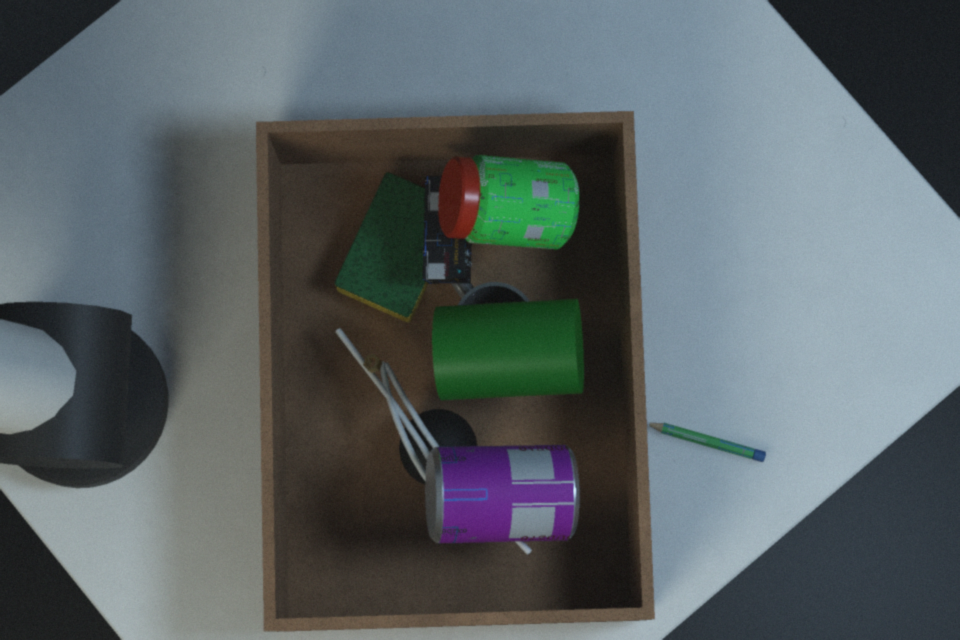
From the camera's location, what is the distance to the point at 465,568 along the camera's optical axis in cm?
178.4

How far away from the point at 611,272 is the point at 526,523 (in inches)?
10.64

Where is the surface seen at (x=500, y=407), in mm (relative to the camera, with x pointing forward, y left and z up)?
(1804, -17, -73)

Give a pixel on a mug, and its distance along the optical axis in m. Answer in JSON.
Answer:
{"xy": [508, 349], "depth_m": 1.655}

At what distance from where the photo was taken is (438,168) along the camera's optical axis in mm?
1833

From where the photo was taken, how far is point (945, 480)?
2.538 m

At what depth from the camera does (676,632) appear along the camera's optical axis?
8.242ft

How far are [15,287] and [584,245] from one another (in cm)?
47.9

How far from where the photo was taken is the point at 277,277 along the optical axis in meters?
1.769

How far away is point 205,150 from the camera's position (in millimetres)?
1838

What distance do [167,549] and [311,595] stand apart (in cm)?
12.5

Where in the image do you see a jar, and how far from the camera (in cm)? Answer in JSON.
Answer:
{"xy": [508, 201], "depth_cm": 167.3}

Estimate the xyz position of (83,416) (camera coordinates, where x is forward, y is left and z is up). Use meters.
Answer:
(1.648, 0.301, -0.073)

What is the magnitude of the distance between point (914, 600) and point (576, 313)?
1004mm

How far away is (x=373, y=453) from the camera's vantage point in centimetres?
179.8

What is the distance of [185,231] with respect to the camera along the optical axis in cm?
182.8

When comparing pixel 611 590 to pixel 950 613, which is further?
pixel 950 613

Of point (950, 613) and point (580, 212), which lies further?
point (950, 613)
